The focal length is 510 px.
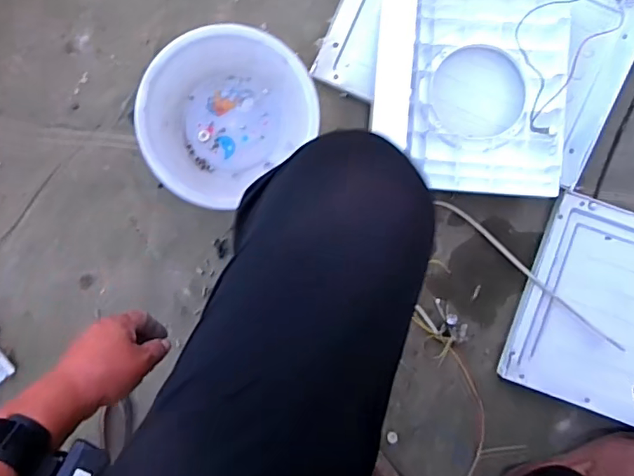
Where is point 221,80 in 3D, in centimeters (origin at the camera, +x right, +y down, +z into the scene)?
(-14.9, -24.5, 77.1)

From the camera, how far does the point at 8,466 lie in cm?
36.6

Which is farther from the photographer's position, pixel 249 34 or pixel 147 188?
pixel 147 188

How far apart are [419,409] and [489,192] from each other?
1.131 feet

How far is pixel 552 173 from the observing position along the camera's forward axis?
726 mm

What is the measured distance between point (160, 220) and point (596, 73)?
68.4cm

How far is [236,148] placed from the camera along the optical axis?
777 millimetres

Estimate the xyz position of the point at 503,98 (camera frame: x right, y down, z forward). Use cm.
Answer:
(27.1, -20.5, 75.0)

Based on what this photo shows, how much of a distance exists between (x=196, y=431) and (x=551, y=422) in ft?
2.21

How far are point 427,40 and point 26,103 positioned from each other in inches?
24.45

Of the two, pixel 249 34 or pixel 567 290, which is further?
pixel 567 290

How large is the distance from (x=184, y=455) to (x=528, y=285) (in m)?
0.61

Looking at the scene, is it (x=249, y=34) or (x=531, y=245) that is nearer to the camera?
(x=249, y=34)

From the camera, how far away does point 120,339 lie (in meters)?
0.48

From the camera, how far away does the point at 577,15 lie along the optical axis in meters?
0.71

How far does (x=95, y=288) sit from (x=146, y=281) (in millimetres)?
86

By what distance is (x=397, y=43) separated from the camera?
2.226 feet

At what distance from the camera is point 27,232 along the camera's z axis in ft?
2.57

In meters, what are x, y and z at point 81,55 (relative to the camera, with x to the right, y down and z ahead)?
(-0.367, -0.285, 0.761)

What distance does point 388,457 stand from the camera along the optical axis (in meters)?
0.80

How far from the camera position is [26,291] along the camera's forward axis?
2.589ft
